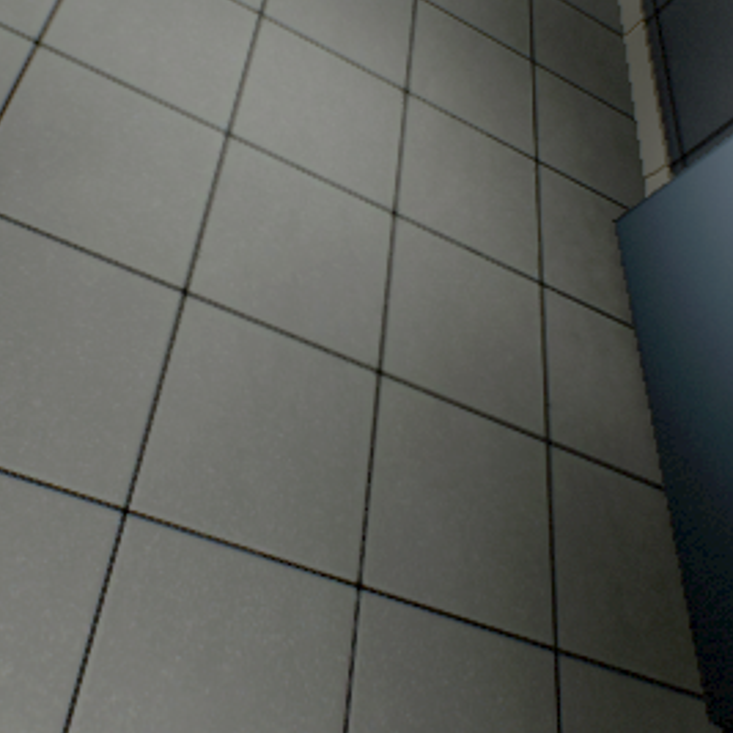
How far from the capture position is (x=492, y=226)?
2.55 metres

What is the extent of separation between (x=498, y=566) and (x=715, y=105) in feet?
5.98

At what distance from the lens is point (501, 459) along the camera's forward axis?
218 cm

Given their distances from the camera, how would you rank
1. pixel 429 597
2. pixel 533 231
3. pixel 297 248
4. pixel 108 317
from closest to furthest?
pixel 108 317
pixel 429 597
pixel 297 248
pixel 533 231

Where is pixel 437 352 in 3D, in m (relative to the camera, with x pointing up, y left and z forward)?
(0.05, -0.17, 2.22)

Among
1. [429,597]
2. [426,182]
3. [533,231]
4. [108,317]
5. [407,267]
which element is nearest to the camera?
[108,317]

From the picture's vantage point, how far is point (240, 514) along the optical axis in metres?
1.75

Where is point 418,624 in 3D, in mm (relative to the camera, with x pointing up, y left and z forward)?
(-507, -97, 1871)

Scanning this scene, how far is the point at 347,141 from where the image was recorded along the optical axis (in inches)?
93.5

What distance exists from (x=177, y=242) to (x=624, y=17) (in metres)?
2.52

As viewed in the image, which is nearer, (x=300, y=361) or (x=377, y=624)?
(x=377, y=624)

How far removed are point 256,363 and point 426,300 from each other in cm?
56

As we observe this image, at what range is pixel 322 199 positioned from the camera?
2228 millimetres

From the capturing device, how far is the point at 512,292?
247 cm

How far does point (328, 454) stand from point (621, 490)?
2.85 ft

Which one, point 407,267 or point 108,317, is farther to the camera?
point 407,267

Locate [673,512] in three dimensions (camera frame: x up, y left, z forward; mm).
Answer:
(-350, -772, 2360)

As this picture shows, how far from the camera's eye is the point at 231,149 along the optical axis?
213 centimetres

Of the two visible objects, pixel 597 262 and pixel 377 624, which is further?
pixel 597 262

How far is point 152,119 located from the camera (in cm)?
203

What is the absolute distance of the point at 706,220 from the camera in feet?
8.19

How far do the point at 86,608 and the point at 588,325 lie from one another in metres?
1.63

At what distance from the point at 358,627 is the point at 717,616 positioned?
0.91 m
